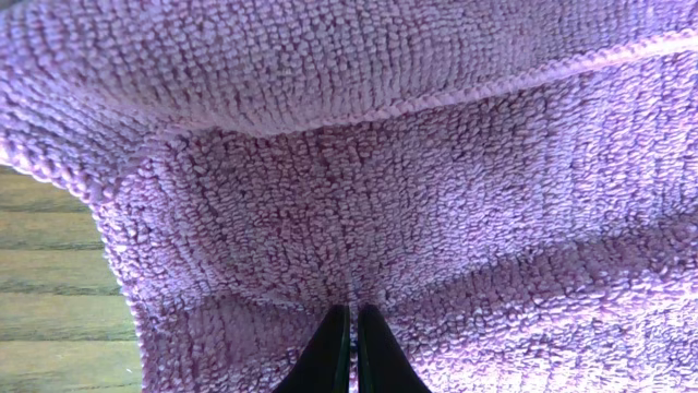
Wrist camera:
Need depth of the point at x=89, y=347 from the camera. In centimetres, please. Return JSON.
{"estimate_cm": 10.0}
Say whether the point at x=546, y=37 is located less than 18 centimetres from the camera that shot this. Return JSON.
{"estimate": true}
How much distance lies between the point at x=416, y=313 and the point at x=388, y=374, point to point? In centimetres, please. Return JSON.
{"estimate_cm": 3.8}
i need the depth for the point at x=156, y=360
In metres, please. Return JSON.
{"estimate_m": 0.090}
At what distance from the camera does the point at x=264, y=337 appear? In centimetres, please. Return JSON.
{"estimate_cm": 9.1}
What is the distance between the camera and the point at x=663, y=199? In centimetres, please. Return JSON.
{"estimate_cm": 9.2}
